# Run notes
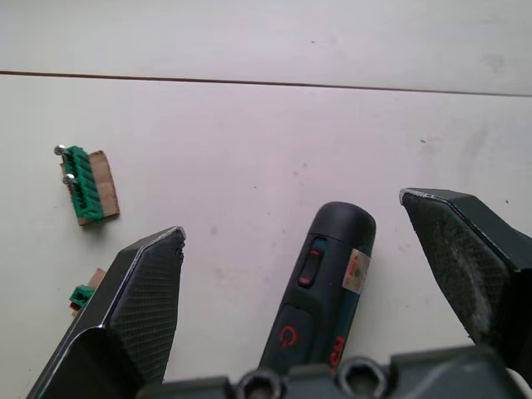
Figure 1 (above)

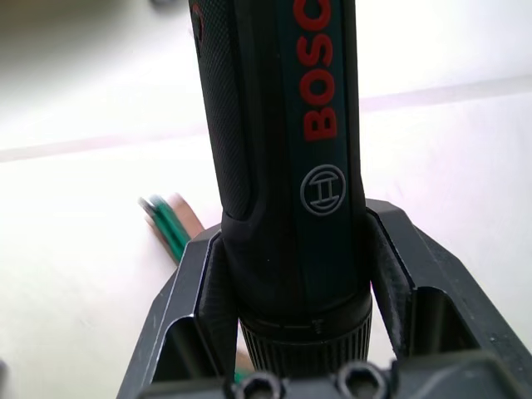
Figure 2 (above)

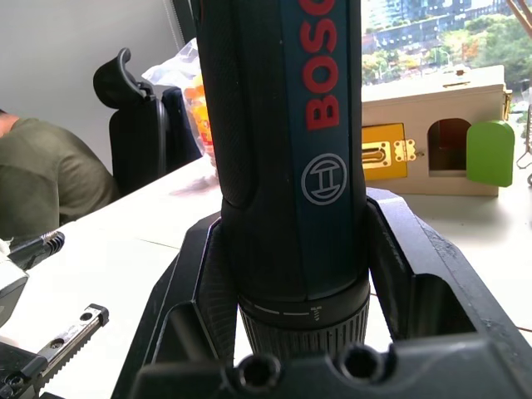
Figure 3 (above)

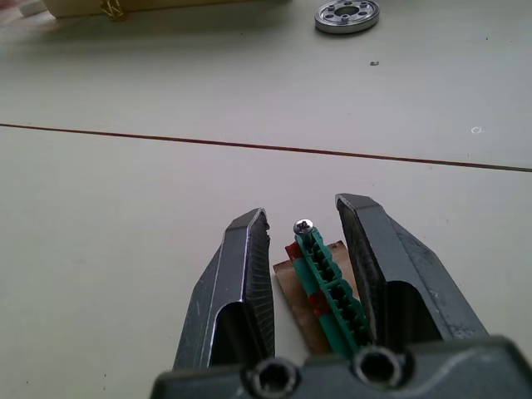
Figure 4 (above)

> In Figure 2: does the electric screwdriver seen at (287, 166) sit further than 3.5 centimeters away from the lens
yes
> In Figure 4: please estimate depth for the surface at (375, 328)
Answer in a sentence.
Looking through the camera, the surface at (375, 328) is about 6.9 centimeters away.
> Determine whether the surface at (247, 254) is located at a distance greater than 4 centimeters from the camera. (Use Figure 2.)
yes
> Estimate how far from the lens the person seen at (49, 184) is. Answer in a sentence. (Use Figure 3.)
The person seen at (49, 184) sits 77.7 centimeters from the camera.
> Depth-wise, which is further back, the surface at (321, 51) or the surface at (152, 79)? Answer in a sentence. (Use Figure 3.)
Measured from the camera, the farther of the surface at (321, 51) and the surface at (152, 79) is the surface at (152, 79).
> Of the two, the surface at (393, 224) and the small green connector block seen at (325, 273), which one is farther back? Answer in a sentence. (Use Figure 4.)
When the surface at (393, 224) and the small green connector block seen at (325, 273) are compared by camera distance, the farther is the small green connector block seen at (325, 273).
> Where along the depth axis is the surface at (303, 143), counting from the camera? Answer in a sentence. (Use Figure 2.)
Judging by eye, the surface at (303, 143) is 6.1 centimeters from the camera.
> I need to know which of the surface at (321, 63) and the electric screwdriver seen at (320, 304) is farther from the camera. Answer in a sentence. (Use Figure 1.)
Of the pair the surface at (321, 63) and the electric screwdriver seen at (320, 304), the one farther out is the surface at (321, 63).
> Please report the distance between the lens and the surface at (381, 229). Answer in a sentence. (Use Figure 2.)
The surface at (381, 229) appears at a camera distance of 7.2 centimeters.
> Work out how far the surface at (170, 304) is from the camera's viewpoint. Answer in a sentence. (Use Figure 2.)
Along the camera's viewing axis, the surface at (170, 304) is 6.4 centimeters out.
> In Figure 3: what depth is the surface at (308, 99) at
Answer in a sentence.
The camera is separated from the surface at (308, 99) by 6.2 centimeters.
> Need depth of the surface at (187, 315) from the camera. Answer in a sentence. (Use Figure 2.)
The surface at (187, 315) lies at roughly 6.0 centimeters from the camera.
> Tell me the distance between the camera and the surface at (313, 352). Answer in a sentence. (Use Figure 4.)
The distance between the lens and the surface at (313, 352) is 10.2 centimeters.
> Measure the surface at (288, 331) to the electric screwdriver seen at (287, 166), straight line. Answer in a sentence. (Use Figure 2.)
In the real scene, the surface at (288, 331) and the electric screwdriver seen at (287, 166) are separated by 4.0 centimeters, point to point.
